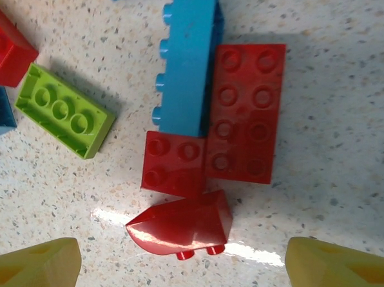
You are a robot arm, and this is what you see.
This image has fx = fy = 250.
**Question:** Which side would I find the lime brick at (65, 119) on relative to my fingers, left or right?
**Answer:** left

**Question:** In the direction the gripper is pointing, how far off is the blue brick at (187, 64)? Measure in cm. Number only.
**Answer:** 4.9

**Question:** From fingertips to the small red brick at (174, 164), what's the distance? Measure in cm. Number only.
**Answer:** 4.6

**Question:** Range to the lime brick at (65, 119)? Measure in cm. Number only.
**Answer:** 15.4

**Question:** If the hand keeps moving straight where it points, how far until the fingertips are level with the long red brick at (245, 112)? Measure in cm. Number only.
**Answer:** 4.5

